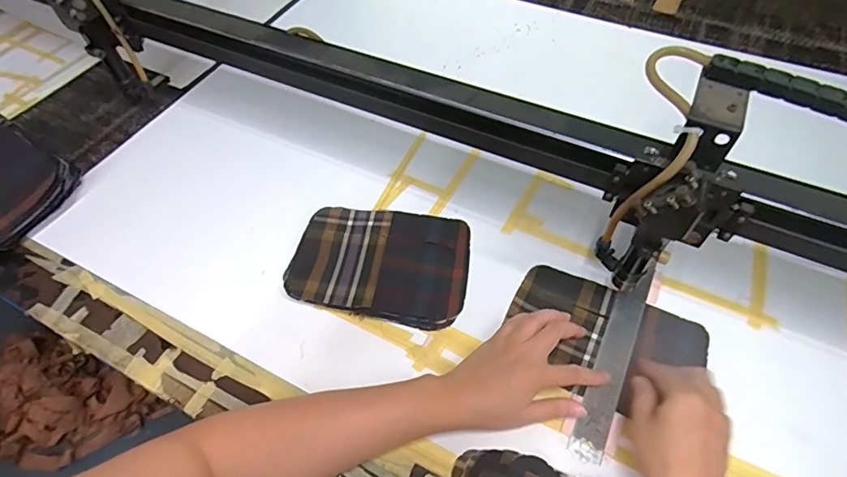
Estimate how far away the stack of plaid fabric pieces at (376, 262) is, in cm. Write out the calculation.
Endpoints: (287, 265), (466, 290)
Physical size ~ 21.2 cm
Size in the image = sqrt((466 - 287)**2 + (290 - 265)**2) = 181 px
Focal length ~ 480 px
Depth = focal length * physical size / size in the image = 480 * 21.2 / 181 = 56.2 cm
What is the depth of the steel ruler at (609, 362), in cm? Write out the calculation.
Endpoints: (652, 261), (594, 465)
Physical size ~ 21.8 cm
Size in the image = sqrt((652 - 594)**2 + (465 - 261)**2) = 212 px
Depth = focal length * physical size / size in the image = 480 * 21.8 / 212 = 49.4 cm
